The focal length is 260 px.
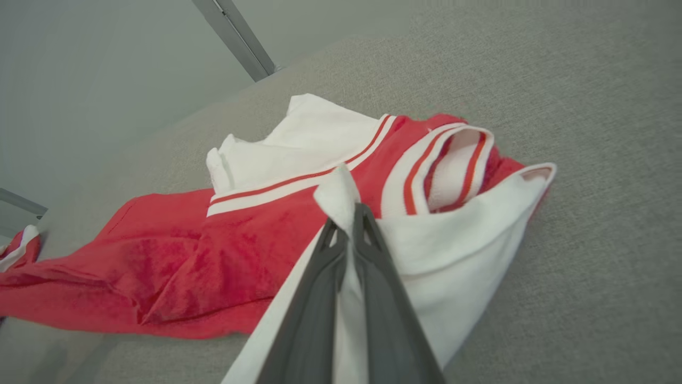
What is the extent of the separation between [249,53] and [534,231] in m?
0.682

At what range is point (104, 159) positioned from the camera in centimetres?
76.8

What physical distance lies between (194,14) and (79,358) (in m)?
0.617

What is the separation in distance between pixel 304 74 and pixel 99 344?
1.101 feet

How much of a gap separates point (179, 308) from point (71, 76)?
0.770 m

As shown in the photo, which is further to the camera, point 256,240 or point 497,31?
point 497,31

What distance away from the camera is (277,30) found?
1.968 feet

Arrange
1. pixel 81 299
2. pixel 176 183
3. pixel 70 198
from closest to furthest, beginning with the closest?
1. pixel 81 299
2. pixel 176 183
3. pixel 70 198

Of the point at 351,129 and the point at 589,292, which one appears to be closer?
the point at 589,292

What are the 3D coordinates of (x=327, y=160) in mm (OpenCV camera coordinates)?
(-9, -20, 174)

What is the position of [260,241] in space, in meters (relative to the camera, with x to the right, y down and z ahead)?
(-0.044, 0.028, 0.142)

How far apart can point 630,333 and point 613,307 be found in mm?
11

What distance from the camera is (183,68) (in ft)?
2.022

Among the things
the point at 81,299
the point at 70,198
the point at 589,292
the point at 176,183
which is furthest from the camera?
the point at 70,198

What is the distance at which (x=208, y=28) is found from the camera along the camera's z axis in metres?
0.564

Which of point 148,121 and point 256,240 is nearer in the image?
point 256,240

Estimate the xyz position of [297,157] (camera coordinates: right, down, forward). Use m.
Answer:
(-0.029, -0.023, 0.177)

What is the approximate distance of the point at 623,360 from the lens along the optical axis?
0.096 m

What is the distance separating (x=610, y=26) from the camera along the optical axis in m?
0.177

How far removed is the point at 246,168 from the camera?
0.595ft

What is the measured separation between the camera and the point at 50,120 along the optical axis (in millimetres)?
650

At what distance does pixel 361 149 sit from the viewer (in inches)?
6.75

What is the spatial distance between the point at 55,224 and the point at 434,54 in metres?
0.612
